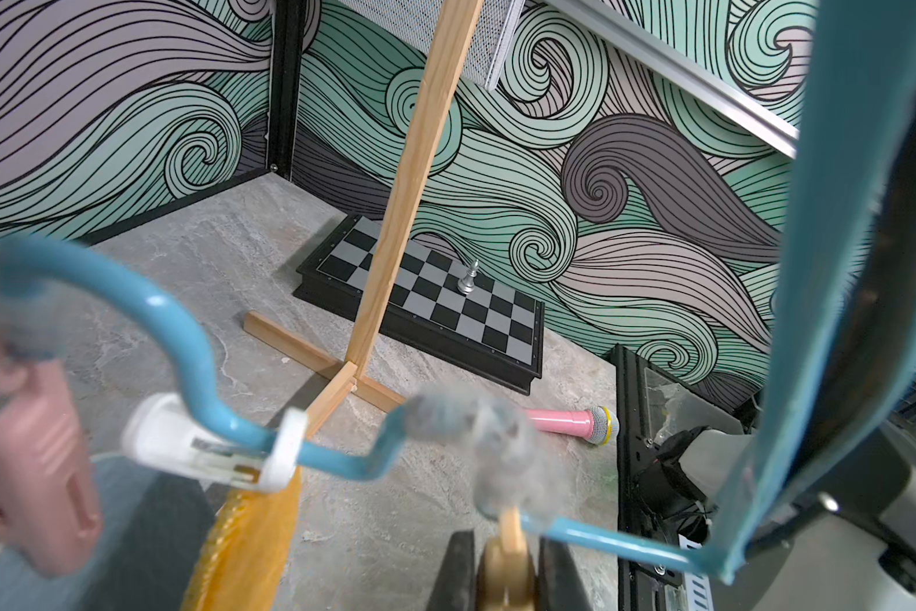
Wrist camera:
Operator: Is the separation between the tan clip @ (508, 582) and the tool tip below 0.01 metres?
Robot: no
